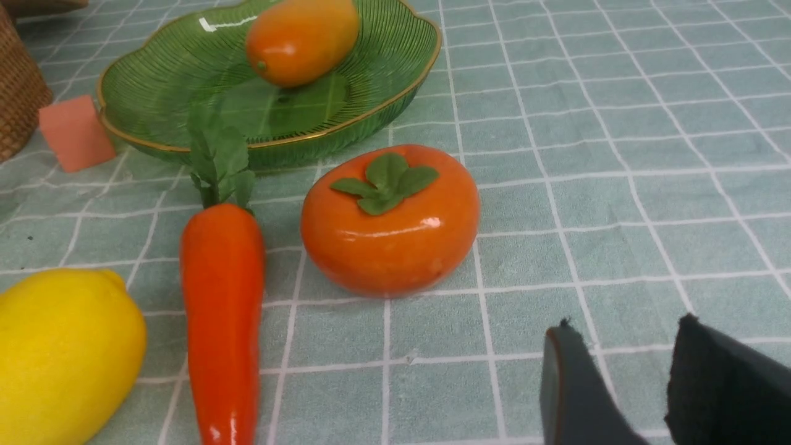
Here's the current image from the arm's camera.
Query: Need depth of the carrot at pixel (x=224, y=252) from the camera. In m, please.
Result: It's 0.27 m away.
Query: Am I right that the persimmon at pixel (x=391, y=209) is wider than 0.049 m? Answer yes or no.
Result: yes
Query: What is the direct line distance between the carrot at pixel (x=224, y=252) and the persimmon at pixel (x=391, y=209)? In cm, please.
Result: Somewhere around 8 cm.
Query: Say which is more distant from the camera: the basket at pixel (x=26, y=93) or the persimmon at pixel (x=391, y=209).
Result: The basket, I'd say.
